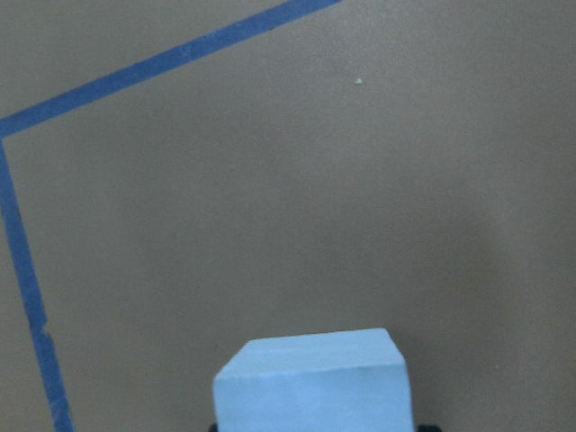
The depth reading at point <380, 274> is 7 inches.
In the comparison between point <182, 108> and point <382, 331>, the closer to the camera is point <382, 331>.
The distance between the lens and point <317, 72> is 8 inches.
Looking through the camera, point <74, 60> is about 8 inches away.
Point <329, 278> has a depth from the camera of 7 inches.
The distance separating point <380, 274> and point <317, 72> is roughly 4 inches.
